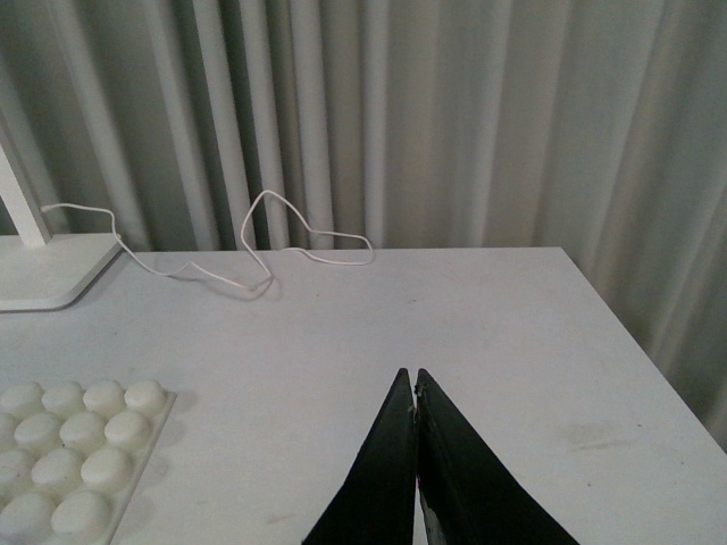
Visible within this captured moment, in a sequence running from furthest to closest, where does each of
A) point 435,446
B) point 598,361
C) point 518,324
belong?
1. point 518,324
2. point 598,361
3. point 435,446

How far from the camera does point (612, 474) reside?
0.303 m

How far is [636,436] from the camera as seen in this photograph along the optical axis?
32.9 cm

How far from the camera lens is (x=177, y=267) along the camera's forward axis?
0.549 metres

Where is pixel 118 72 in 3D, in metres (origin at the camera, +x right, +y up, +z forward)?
(-0.286, 0.241, 0.523)

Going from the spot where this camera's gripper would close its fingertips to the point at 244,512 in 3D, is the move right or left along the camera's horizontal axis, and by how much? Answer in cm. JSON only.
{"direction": "left", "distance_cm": 8.2}

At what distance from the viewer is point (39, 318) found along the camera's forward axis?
46.1 cm

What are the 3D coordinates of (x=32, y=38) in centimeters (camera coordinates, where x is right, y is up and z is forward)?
(-37.4, 27.1, 50.7)

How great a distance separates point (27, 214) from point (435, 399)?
615 mm

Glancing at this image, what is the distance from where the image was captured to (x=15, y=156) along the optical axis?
504mm

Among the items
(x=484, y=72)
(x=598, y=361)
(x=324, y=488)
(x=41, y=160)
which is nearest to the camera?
(x=324, y=488)

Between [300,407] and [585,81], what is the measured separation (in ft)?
1.597

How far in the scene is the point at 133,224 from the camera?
59.9 cm

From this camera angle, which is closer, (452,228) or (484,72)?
(484,72)

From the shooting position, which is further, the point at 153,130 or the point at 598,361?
the point at 153,130

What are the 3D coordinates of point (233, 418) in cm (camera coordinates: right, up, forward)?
(-10.0, -10.8, 34.7)

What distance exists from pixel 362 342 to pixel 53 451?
24.7 cm

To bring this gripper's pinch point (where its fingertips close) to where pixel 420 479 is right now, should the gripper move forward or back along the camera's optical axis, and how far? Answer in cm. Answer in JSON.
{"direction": "back", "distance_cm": 1.8}

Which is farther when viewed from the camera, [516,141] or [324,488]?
[516,141]

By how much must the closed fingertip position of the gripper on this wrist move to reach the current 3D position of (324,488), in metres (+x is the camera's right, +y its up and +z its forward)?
(-0.034, -0.116, 0.195)

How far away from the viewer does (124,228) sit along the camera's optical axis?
60.1 cm

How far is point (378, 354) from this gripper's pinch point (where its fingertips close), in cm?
31.2

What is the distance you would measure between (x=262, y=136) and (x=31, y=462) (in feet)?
1.263

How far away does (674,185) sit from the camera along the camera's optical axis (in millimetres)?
574

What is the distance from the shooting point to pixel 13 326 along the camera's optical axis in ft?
1.478

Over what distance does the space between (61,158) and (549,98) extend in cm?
61.8

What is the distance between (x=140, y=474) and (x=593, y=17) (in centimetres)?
61.3
